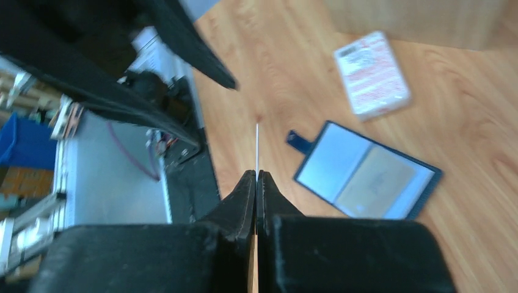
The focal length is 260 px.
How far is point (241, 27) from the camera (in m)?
0.55
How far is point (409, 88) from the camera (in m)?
0.34
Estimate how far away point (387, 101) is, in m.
0.33
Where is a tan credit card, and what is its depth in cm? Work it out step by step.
Position in the image: (382, 177)
Opposite edges: (355, 172), (395, 200)
Size in pixels = √((395 - 355)² + (200 - 172)²) = 49 px
Actual size ≈ 5.7 cm
Depth = focal length × actual size / size in pixels = 260 × 5.7 / 49 = 30.2 cm
